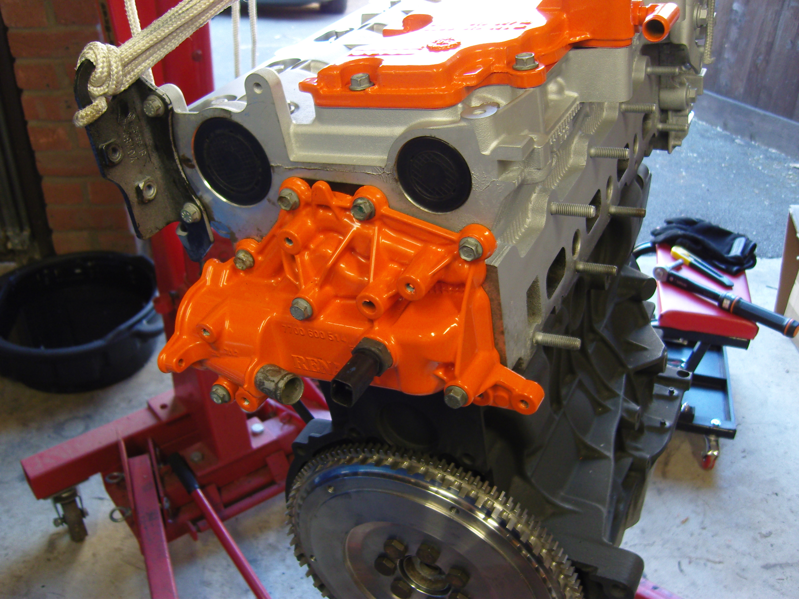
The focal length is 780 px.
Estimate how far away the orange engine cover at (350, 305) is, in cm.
44.7
